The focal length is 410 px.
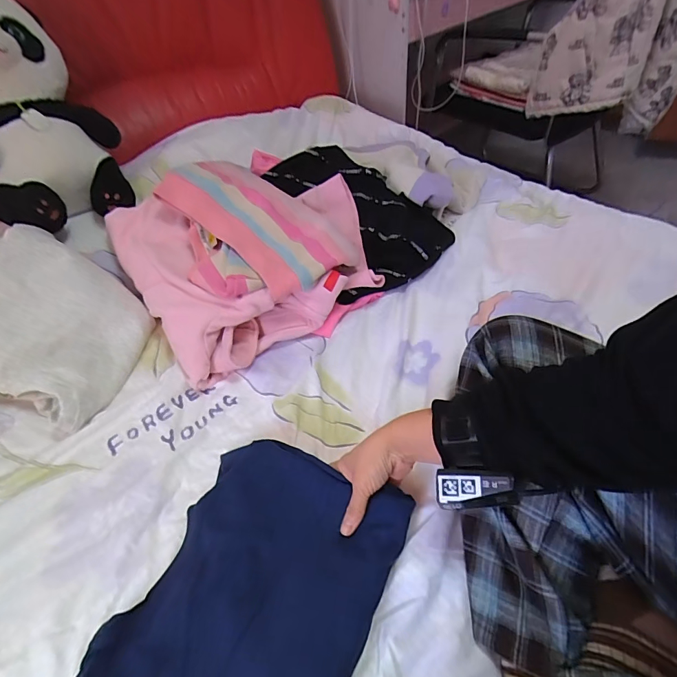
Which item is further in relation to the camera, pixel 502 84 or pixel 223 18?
pixel 502 84

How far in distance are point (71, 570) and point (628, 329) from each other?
1.993 ft

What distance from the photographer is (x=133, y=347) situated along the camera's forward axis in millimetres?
669

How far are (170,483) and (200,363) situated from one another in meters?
0.167

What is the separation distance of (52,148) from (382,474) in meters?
0.816

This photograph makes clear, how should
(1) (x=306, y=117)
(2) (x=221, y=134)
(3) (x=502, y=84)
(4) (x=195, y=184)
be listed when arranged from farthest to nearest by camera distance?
(3) (x=502, y=84) > (1) (x=306, y=117) > (2) (x=221, y=134) > (4) (x=195, y=184)

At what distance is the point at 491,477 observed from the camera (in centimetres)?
35.8

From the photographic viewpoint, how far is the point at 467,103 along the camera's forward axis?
4.473ft

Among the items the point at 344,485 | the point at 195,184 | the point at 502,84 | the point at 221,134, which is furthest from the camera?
the point at 502,84

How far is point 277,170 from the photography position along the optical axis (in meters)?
0.835

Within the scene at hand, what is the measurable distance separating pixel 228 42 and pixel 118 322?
3.143ft

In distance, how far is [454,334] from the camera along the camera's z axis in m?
0.647

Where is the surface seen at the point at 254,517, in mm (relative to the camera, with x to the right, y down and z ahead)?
(-95, 202, 459)

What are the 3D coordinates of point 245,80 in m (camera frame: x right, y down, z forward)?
(-0.249, -0.689, 1.086)

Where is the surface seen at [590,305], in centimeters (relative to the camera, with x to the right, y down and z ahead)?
(40.2, -5.3, 64.9)

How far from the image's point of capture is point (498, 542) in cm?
41.5

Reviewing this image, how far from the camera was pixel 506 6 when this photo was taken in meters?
1.413

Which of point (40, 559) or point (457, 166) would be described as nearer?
point (40, 559)

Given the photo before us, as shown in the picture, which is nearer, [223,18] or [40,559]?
[40,559]

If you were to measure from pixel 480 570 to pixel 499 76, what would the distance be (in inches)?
58.68

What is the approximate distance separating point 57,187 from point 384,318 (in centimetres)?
63.8

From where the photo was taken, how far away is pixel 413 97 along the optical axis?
1.359 m

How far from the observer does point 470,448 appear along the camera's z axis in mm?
375
